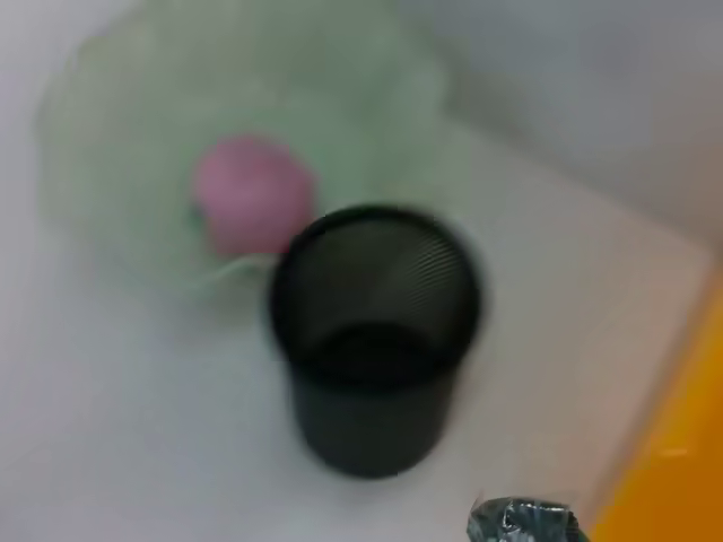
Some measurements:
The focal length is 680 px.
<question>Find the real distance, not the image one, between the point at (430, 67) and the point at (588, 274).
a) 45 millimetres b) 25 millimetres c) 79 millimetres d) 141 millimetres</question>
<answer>d</answer>
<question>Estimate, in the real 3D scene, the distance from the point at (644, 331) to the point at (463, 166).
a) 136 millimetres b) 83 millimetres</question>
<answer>a</answer>
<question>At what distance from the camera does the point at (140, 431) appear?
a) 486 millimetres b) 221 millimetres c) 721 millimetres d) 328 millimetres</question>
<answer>d</answer>
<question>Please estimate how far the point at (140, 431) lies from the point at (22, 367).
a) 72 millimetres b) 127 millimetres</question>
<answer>a</answer>
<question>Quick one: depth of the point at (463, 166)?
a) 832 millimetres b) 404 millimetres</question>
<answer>b</answer>
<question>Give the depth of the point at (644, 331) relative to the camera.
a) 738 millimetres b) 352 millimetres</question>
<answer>b</answer>
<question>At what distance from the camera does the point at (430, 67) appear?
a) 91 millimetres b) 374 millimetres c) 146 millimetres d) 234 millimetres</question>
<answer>b</answer>
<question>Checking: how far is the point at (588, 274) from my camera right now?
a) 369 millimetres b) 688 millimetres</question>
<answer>a</answer>
